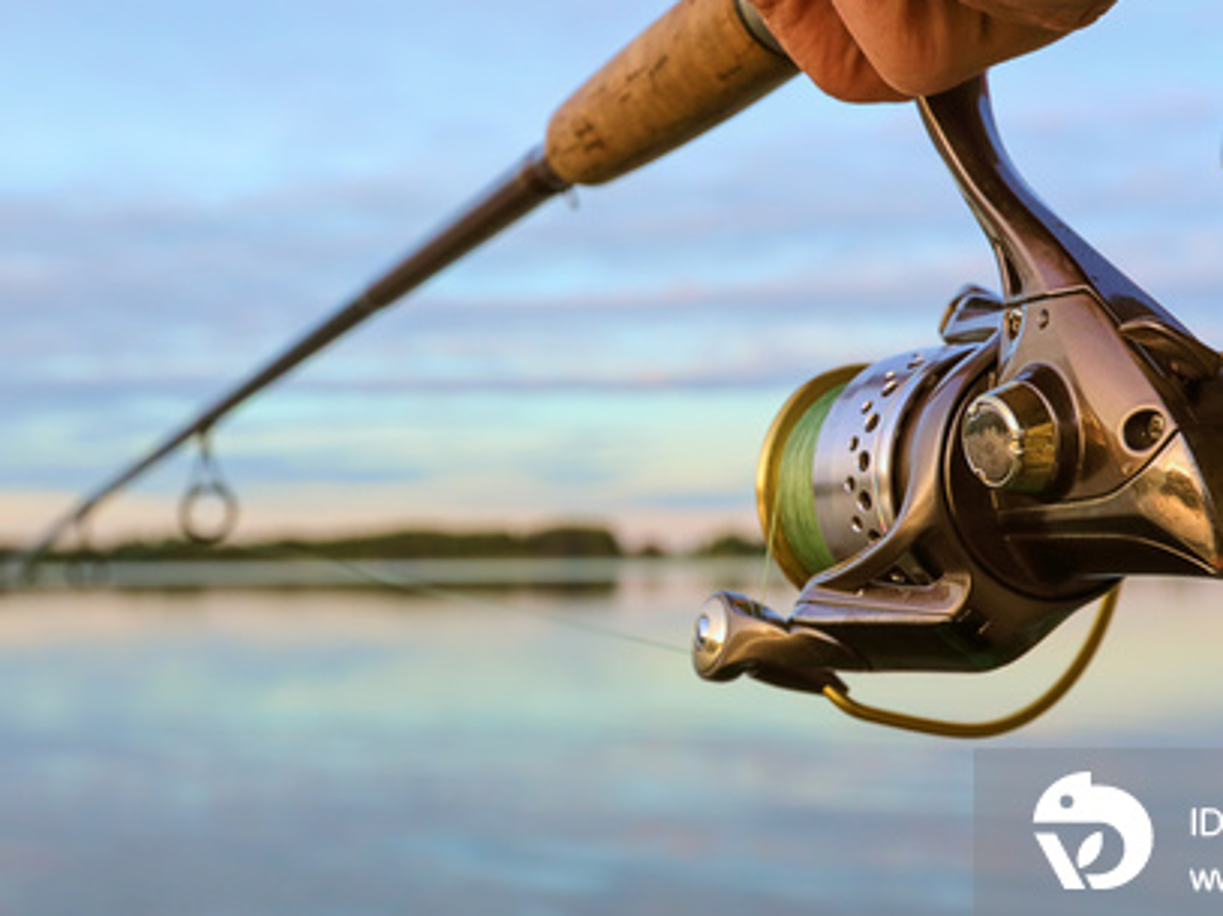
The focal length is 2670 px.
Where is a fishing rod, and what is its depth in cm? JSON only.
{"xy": [572, 154], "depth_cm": 137.6}
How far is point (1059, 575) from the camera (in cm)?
101.3
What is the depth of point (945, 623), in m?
1.006
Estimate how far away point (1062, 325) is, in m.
1.003
